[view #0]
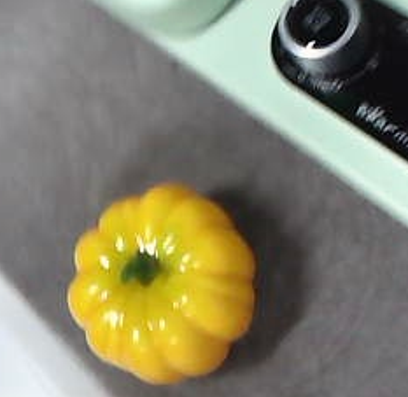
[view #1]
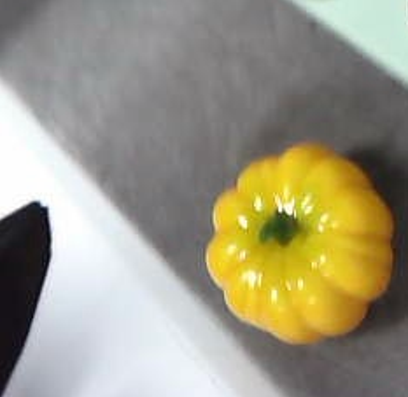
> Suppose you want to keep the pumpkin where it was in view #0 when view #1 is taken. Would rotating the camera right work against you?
no
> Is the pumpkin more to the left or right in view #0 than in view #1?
left
